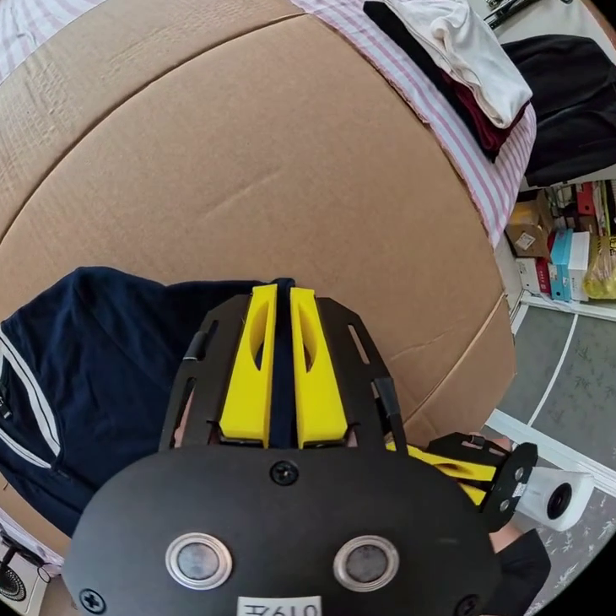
farther from lens, the surface at (316,183) or the surface at (401,329): the surface at (401,329)
the surface at (137,312) range from camera: 21.0 centimetres
the surface at (156,132) depth estimate: 19.7 centimetres
viewer distance to the surface at (308,141): 25.6 centimetres
